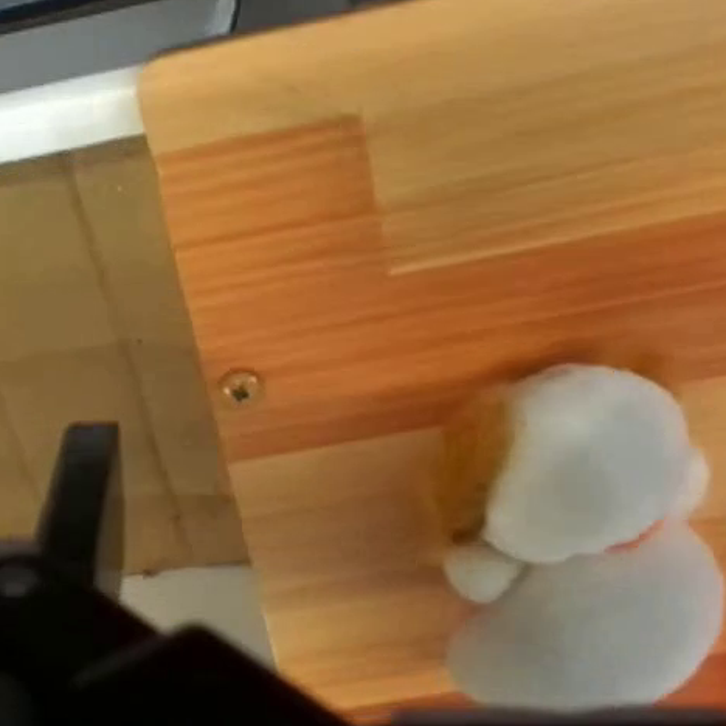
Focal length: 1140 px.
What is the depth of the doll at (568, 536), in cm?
20.6
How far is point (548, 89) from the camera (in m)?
0.191
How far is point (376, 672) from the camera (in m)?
0.243
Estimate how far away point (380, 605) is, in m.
0.235
